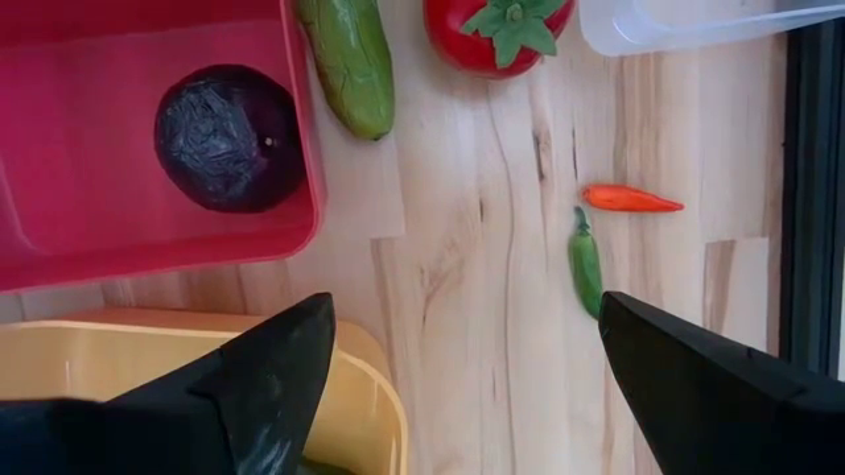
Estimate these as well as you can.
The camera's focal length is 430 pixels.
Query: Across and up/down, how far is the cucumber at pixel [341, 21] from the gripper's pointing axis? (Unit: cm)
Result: Shift 5.0 cm to the left and 8.0 cm up.
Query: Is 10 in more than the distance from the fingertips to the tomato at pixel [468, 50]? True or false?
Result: true
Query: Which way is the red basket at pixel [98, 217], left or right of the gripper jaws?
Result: Confirmed: left.
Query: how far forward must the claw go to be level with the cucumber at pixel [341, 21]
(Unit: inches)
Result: 4.6 in in the pointing direction.
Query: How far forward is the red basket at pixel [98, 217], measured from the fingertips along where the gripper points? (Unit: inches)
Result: Close to 5.0 in.
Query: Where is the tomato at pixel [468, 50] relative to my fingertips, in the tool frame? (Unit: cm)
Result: Using the gripper's own axes, the move from the fingertips to the tomato at pixel [468, 50] is 0.7 cm to the right, 6.7 cm up and 10.7 cm forward.
